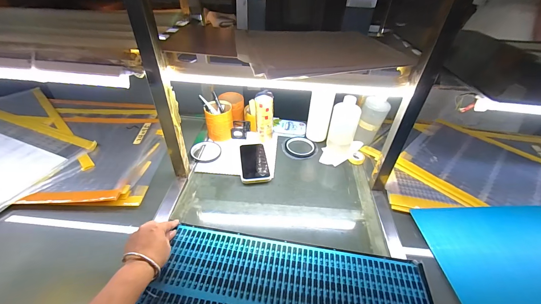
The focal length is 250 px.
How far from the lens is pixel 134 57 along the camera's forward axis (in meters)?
0.457

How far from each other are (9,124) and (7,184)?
30.6cm

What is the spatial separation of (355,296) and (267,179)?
0.316 metres

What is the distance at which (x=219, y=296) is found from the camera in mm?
434

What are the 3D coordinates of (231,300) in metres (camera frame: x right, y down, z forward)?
(-0.068, 0.257, 0.429)

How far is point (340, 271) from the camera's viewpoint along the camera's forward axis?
0.473m

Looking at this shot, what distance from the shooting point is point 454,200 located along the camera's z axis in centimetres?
61.5

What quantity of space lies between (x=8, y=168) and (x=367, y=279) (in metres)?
0.882

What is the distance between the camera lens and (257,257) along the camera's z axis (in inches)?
19.23

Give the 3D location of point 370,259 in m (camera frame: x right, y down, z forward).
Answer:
(0.199, 0.214, 0.495)

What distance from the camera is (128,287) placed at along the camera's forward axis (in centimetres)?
34.8

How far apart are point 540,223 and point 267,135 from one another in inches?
27.98

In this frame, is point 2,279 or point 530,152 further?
point 530,152

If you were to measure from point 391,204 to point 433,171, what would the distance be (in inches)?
8.02

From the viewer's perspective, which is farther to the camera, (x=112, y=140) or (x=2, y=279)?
(x=112, y=140)

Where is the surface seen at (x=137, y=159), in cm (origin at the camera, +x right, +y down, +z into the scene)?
(-36.3, 2.0, 67.6)

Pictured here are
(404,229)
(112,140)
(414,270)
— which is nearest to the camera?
(414,270)

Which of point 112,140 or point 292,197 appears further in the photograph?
point 112,140

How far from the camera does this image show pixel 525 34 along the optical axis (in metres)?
1.014

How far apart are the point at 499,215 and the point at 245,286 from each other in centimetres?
62.8

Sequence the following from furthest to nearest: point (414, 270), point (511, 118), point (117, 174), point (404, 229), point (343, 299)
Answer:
point (511, 118) > point (117, 174) > point (404, 229) > point (414, 270) > point (343, 299)

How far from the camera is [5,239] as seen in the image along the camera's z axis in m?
0.497

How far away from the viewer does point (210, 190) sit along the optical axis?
0.625 m
